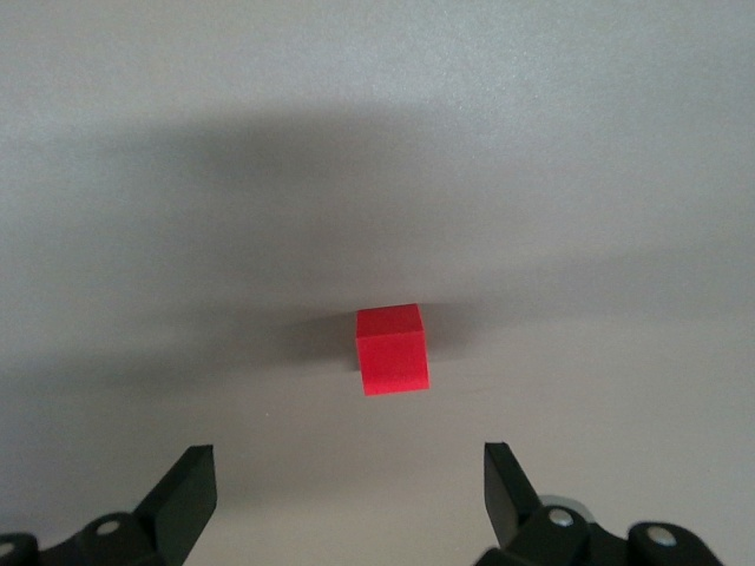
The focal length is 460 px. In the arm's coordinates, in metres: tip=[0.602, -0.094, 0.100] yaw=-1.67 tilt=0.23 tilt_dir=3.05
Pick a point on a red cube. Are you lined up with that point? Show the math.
Red cube: at (392, 348)
Where the gripper would land: (357, 350)
Gap right in the image ≈ 0.018 m
Gap up in the image ≈ 0.001 m
Image right, in the arm's axes = (cos(yaw), sin(yaw)) = (cos(-1.67), sin(-1.67)) = (-0.099, -0.995)
Image up, in the arm's axes = (-sin(yaw), cos(yaw)) = (0.995, -0.099)
Move = gap right × image right + gap up × image up = 0.018 × (-0.099, -0.995) + 0.001 × (0.995, -0.099) = (-0.001, -0.018) m
Goal = tip + move = (0.602, -0.094) + (-0.001, -0.018) = (0.601, -0.112) m
Distance to move = √((-0.001)² + (-0.018)²) = 0.018 m
Lined up (within 0.02 m)? 0.018 < 0.02, so yes
